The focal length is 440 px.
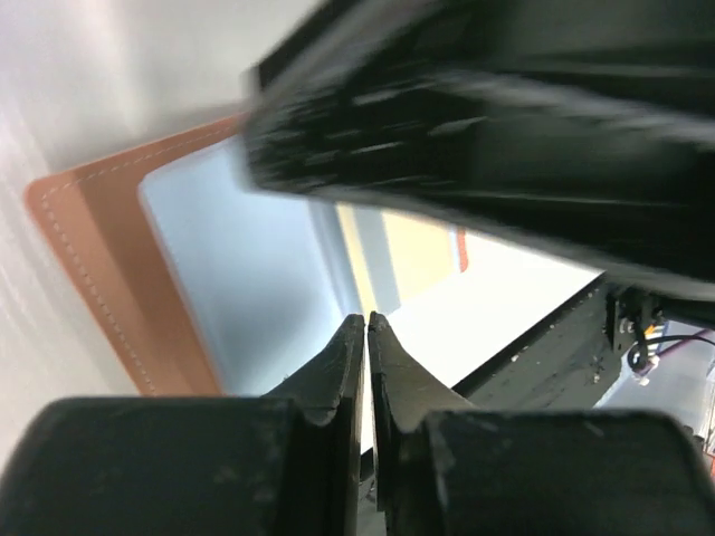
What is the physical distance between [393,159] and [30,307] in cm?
11.0

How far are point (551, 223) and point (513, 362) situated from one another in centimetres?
23.7

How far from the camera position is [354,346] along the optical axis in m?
0.111

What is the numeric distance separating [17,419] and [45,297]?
0.116ft

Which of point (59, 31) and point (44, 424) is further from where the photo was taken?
point (59, 31)

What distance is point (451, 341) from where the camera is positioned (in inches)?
9.47

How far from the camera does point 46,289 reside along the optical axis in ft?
0.386

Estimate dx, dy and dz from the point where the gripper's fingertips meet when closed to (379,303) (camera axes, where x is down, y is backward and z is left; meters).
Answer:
(-0.005, -0.037, -0.006)

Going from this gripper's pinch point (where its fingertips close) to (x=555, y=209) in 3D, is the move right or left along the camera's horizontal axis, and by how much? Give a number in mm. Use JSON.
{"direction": "right", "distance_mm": 30}

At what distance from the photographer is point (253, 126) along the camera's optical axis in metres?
0.067

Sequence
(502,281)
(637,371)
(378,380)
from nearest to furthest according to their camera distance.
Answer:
(378,380)
(502,281)
(637,371)

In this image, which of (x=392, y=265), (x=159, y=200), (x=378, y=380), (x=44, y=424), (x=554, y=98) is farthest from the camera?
(x=392, y=265)

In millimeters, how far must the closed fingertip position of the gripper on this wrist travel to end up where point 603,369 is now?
319

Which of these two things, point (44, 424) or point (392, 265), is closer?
point (44, 424)

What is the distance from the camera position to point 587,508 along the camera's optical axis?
0.029 meters

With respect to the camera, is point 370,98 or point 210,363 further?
point 210,363

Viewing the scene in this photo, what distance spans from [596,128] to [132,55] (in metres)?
0.118

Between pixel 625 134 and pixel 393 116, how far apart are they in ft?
0.107

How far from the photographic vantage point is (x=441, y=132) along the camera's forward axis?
64 millimetres

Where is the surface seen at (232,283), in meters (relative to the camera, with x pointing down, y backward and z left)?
(0.004, -0.126, 0.038)

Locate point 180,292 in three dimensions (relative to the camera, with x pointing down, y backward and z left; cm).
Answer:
(0.6, -11.8, 5.0)

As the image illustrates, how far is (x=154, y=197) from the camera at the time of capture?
0.362 feet

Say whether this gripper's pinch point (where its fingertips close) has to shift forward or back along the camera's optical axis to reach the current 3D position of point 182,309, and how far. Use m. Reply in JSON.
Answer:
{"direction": "back", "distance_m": 0.029}

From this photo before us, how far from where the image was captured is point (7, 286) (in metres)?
0.112

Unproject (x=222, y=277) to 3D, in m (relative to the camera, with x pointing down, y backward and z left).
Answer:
(0.002, -0.123, 0.040)

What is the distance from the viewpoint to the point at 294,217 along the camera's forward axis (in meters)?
0.138
